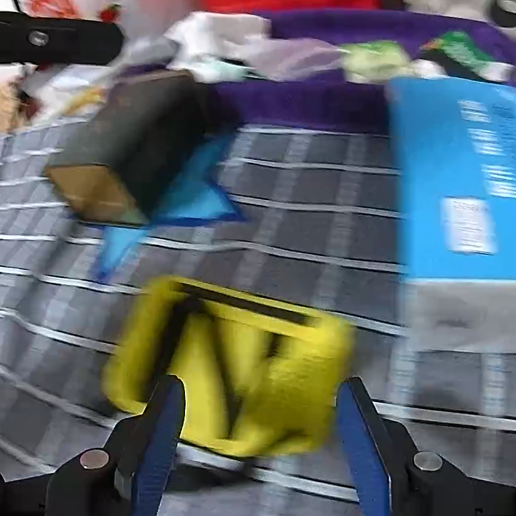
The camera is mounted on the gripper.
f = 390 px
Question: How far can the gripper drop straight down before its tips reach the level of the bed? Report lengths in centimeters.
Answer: 4.4

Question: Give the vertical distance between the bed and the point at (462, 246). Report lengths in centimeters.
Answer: 5.8

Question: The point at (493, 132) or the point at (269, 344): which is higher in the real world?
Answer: point at (493, 132)

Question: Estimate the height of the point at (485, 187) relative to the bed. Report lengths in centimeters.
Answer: 6.0

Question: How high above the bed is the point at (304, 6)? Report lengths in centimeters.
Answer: 3.4

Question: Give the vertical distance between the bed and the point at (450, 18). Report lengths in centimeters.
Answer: 3.3

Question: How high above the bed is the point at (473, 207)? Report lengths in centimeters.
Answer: 5.9

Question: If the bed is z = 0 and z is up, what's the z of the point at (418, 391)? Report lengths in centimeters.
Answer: 0.0

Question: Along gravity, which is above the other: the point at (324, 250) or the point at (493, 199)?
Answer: point at (493, 199)

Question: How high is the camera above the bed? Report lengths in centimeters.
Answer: 16.8

